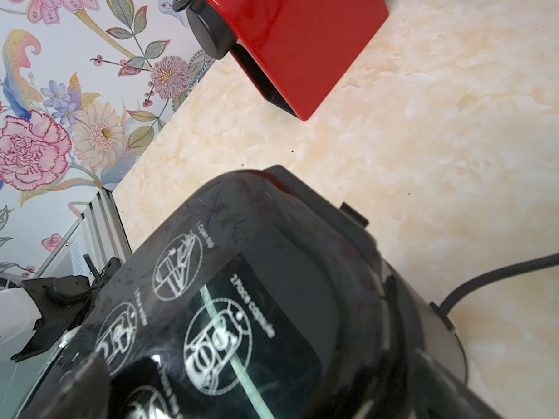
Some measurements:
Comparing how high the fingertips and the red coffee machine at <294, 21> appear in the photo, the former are lower.
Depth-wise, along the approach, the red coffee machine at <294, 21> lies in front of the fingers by 34.3 cm.
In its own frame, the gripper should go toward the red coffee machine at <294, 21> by 3.9 cm right and 10.5 cm up.
